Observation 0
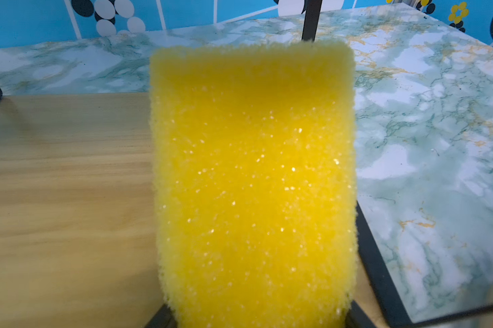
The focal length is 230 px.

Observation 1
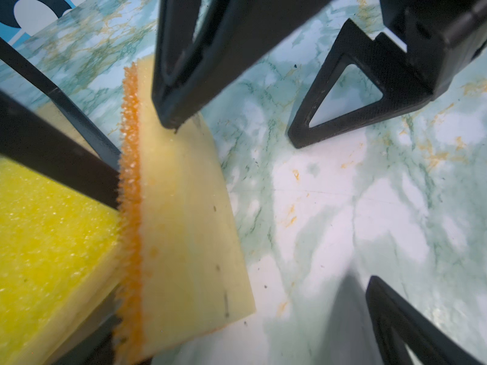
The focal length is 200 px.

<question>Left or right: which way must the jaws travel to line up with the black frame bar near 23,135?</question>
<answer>left</answer>
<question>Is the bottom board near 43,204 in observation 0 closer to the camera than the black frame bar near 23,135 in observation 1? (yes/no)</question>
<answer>no</answer>
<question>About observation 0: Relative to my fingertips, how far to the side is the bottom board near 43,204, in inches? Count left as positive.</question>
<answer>5.4</answer>
